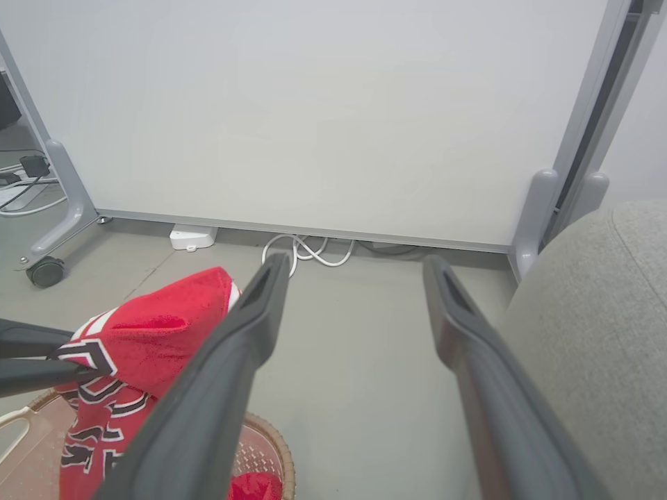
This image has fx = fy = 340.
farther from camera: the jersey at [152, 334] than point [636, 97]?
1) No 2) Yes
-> 1
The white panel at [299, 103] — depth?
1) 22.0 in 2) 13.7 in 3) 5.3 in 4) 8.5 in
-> 1
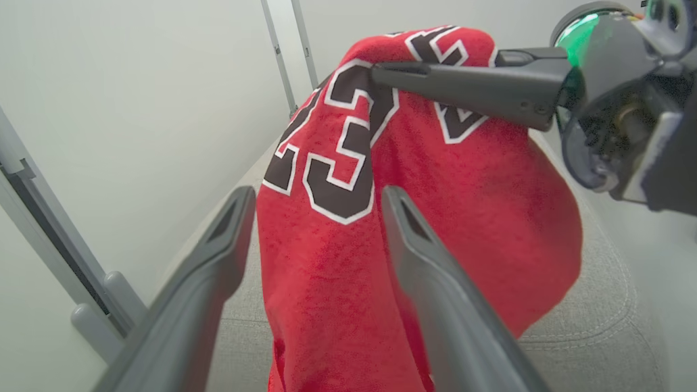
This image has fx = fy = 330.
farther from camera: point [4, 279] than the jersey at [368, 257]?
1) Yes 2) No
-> 1
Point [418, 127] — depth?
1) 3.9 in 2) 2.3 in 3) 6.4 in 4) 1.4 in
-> 3
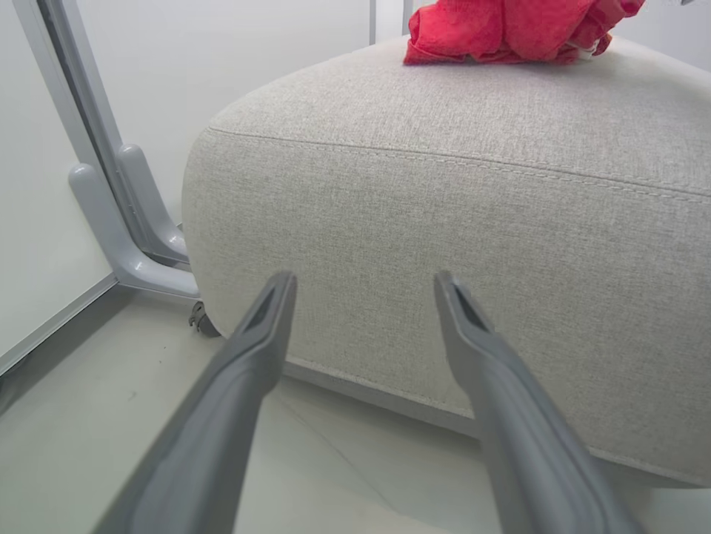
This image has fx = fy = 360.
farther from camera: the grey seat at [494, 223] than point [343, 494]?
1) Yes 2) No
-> 2
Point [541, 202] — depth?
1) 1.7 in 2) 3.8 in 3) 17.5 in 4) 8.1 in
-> 4
